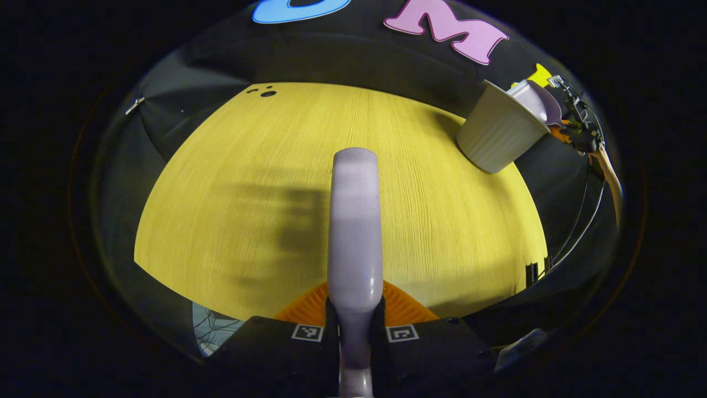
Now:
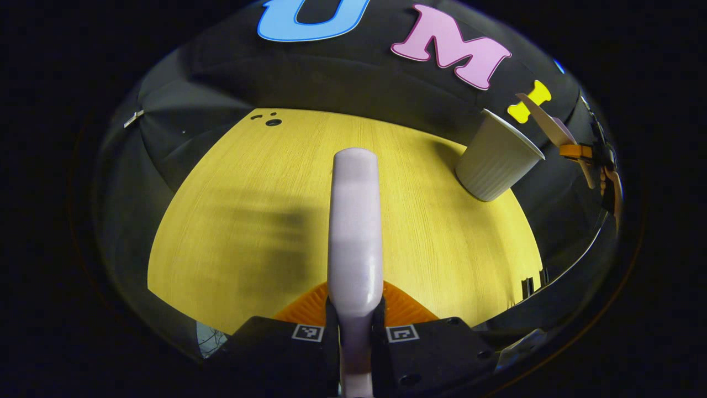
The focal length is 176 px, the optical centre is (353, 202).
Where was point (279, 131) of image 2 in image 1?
[274, 102]
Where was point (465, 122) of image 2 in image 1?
[465, 94]
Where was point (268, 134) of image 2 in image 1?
[263, 105]
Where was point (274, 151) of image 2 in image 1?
[266, 120]
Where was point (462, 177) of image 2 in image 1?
[464, 147]
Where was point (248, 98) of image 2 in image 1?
[245, 75]
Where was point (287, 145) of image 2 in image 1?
[279, 114]
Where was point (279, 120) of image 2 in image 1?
[275, 92]
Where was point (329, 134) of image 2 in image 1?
[324, 102]
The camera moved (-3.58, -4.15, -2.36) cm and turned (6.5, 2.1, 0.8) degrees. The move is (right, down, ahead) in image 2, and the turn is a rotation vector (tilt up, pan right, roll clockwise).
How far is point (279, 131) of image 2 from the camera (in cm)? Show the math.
In image 1: (274, 102)
Lens distortion: too large to triangulate
Depth ~ 45.5 cm
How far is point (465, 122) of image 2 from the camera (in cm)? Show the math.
In image 1: (465, 94)
Lens distortion: too large to triangulate
Depth ~ 49.3 cm
